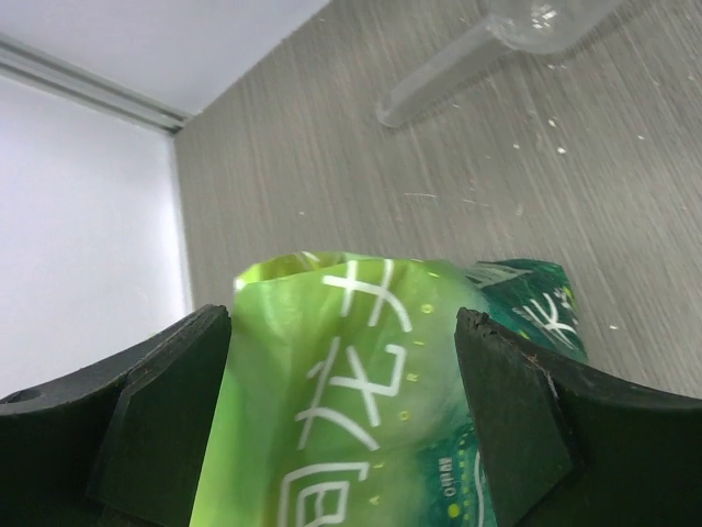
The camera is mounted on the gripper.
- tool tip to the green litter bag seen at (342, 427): 4.2 cm
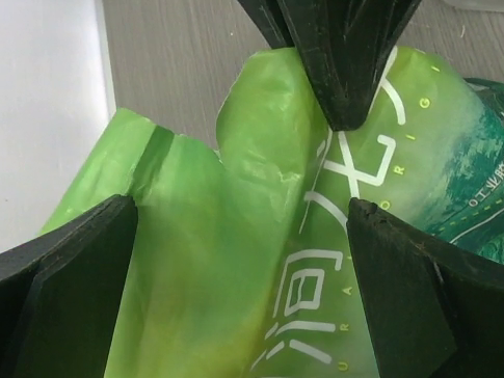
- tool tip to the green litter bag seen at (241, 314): 3.7 cm
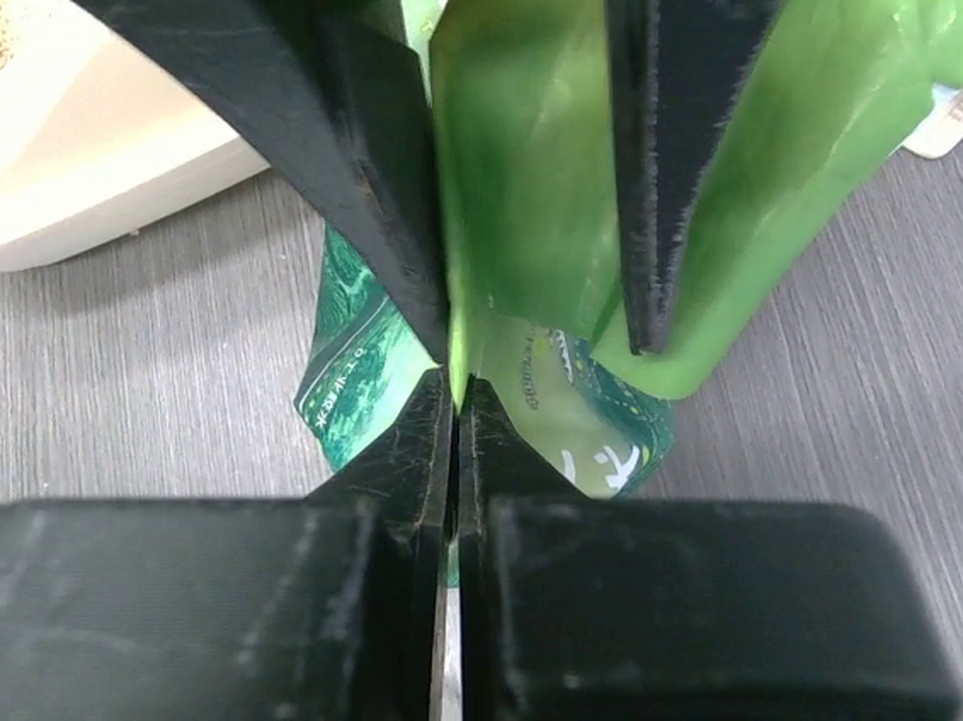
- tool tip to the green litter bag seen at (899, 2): 10.6 cm
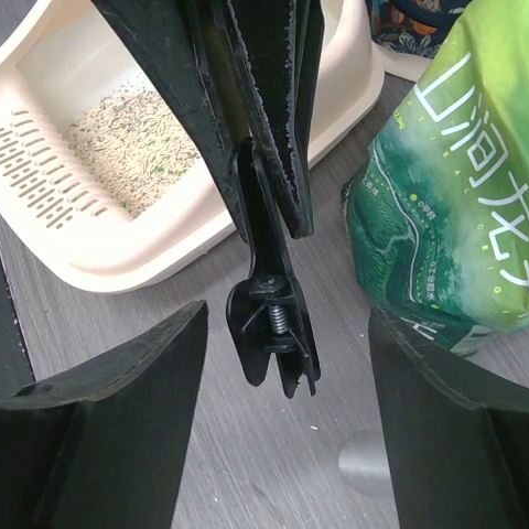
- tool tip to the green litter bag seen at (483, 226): 17.2 cm
